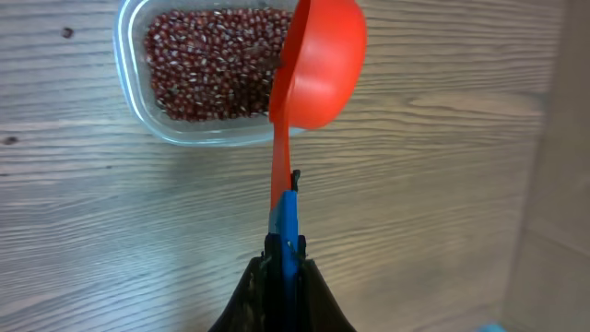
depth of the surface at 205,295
~34.1cm
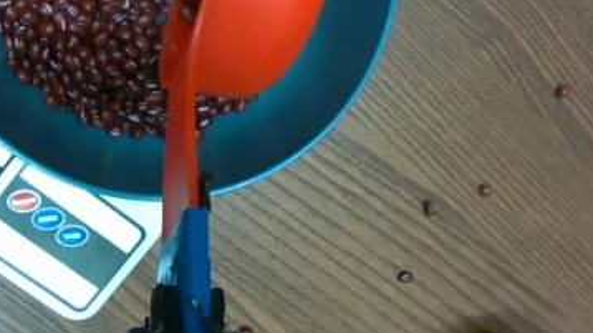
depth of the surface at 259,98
~23.9cm
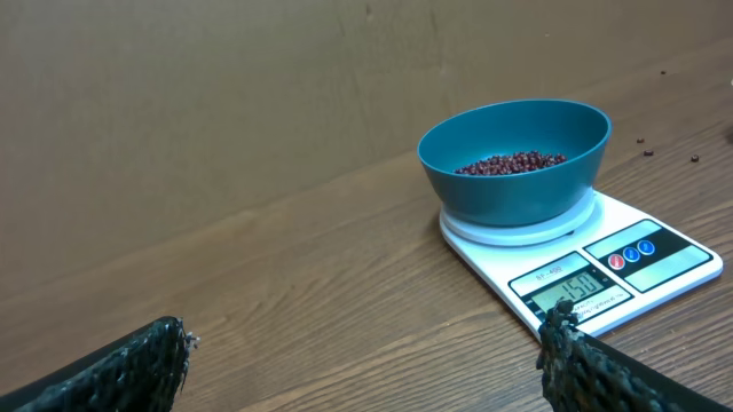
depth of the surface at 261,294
~40.6cm
